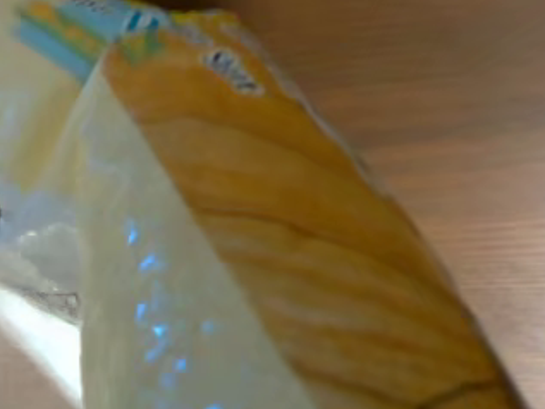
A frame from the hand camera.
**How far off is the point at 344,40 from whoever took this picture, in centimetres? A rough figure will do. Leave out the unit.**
16

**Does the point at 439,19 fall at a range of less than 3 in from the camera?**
No.

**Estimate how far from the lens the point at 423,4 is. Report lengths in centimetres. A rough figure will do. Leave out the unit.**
15

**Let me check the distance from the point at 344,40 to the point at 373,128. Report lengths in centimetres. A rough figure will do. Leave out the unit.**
3

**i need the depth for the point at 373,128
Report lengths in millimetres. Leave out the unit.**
167

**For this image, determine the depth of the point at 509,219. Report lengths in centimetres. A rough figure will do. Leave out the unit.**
17

